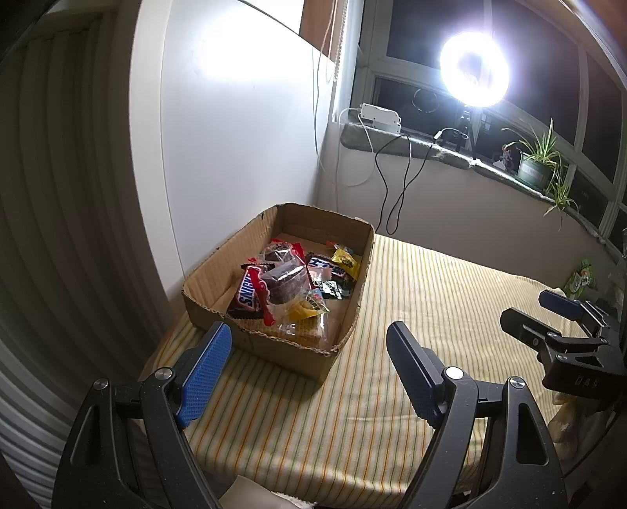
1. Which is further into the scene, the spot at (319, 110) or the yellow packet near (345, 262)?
the spot at (319, 110)
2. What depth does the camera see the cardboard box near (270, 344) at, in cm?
19.4cm
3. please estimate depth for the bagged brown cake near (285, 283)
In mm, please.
209mm
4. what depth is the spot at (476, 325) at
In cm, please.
30.0cm
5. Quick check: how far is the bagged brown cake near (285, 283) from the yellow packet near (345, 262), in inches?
5.6in
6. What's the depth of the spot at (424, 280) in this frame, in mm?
375mm
